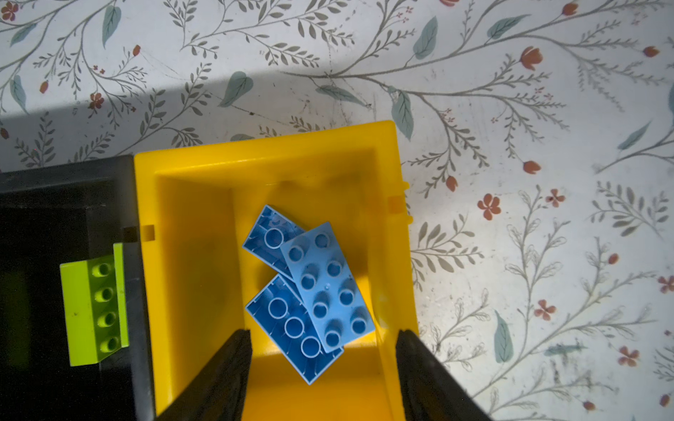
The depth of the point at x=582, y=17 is 18.4 centimetres.
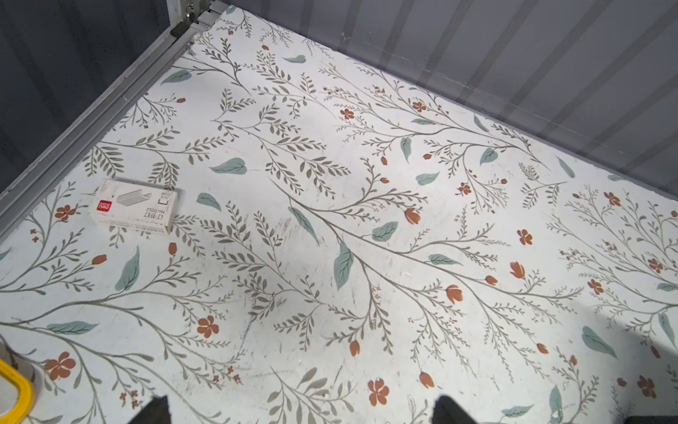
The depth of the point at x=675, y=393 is 29.4 centimetres.
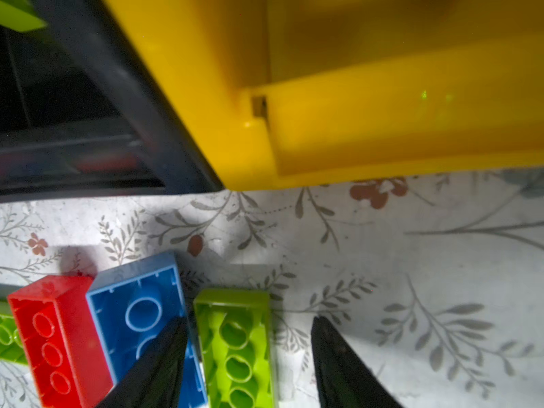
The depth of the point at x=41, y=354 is 11.0 centimetres.
